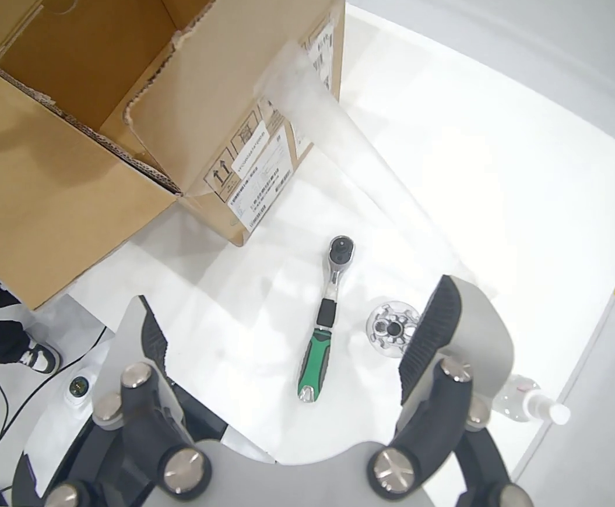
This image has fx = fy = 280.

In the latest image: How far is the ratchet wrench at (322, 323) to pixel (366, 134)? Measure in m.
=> 0.263
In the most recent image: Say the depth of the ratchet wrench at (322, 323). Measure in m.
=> 0.335
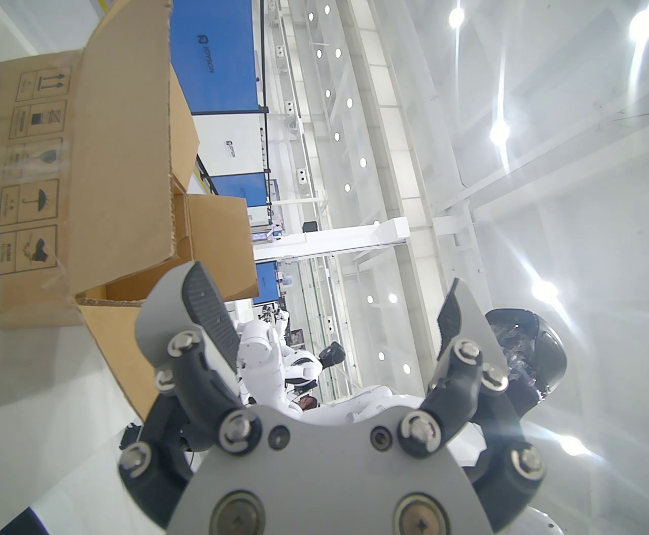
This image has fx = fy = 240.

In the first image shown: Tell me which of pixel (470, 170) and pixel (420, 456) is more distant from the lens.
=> pixel (470, 170)
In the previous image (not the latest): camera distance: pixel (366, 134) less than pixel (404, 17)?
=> yes
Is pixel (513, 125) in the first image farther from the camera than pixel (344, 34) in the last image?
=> no
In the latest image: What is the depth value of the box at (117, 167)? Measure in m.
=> 0.155
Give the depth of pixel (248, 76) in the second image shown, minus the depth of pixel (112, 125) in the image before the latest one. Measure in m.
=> 1.875
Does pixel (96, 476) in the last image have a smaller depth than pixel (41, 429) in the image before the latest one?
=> yes
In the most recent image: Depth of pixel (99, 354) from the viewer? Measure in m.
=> 0.388
